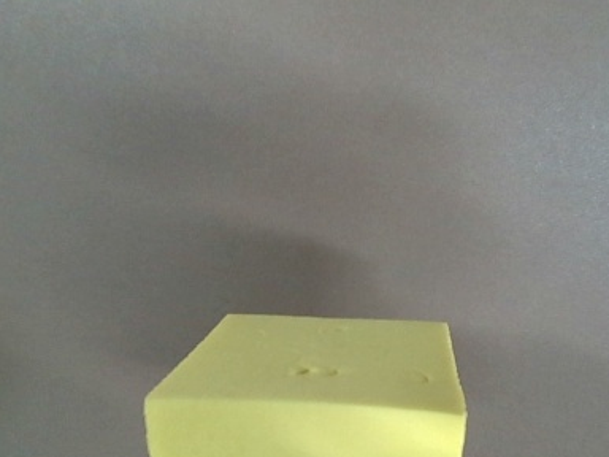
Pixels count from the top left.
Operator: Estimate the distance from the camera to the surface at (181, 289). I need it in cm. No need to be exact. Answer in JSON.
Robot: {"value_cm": 27}
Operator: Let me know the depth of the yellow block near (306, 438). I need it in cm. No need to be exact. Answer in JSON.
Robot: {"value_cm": 11}
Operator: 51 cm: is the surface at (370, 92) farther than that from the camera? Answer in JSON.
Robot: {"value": false}
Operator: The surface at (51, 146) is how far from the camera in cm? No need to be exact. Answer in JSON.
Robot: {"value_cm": 27}
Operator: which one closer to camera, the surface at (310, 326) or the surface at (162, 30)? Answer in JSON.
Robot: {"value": "surface at (310, 326)"}
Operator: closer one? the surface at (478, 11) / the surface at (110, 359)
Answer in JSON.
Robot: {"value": "surface at (478, 11)"}
